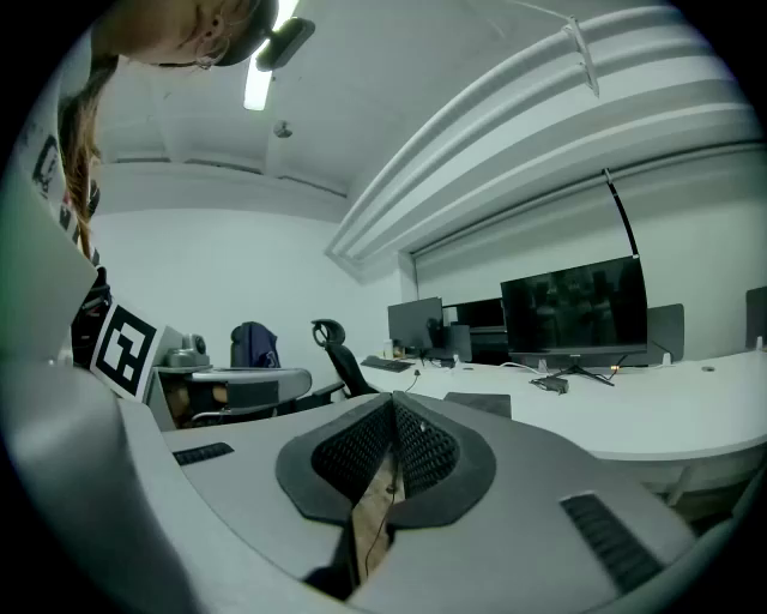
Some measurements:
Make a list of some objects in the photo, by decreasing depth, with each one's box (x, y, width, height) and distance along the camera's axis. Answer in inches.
black computer monitor: [388, 297, 55, 53]; 50.6 in
black keyboard: [362, 356, 50, 17]; 50.4 in
black office chair: [312, 319, 66, 79]; 38.9 in

